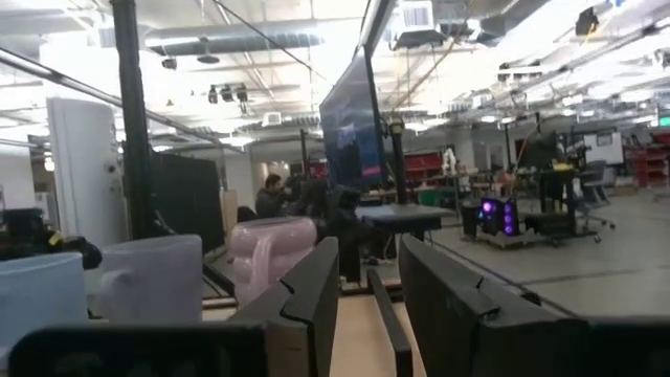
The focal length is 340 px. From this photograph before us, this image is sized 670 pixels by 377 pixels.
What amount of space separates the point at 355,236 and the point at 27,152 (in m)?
5.35

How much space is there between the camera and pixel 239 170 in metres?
5.14

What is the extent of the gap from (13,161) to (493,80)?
6437mm

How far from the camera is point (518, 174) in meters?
4.59

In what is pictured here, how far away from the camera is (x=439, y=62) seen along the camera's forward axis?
4.69 metres

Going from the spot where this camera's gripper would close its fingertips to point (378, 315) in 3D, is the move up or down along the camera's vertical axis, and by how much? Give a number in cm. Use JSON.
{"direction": "down", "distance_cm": 11.0}

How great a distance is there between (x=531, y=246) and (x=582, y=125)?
2.17 meters

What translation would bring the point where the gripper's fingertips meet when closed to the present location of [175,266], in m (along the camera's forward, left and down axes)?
(0.207, 0.161, 0.053)

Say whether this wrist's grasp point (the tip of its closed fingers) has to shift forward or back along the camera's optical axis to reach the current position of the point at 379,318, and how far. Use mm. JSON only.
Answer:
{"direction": "forward", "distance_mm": 231}

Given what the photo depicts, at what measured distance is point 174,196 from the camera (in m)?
4.17

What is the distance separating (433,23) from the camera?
142.04 inches

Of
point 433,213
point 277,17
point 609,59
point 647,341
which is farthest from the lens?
point 609,59

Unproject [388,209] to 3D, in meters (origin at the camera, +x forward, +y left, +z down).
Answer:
(1.366, -0.212, 0.079)

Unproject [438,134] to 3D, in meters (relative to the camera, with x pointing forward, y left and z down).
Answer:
(5.467, -1.645, -0.898)

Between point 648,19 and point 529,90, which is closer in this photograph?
point 648,19

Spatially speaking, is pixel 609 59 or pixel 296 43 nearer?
pixel 296 43

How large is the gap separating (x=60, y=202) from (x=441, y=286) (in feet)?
15.80

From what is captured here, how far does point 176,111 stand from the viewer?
15.748 feet

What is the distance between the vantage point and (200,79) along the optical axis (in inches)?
184.32

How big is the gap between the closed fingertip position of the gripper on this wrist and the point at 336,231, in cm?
50.5

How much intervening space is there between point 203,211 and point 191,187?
37.3 cm

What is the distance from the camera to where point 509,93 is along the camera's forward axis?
4981 millimetres

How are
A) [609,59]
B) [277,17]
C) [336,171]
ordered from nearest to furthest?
[336,171] < [277,17] < [609,59]

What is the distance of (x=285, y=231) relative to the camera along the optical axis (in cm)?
31.0

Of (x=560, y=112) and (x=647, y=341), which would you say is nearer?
(x=647, y=341)

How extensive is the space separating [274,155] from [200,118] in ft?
3.90

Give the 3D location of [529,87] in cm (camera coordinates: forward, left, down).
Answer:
(490.4, -281.2, -149.7)
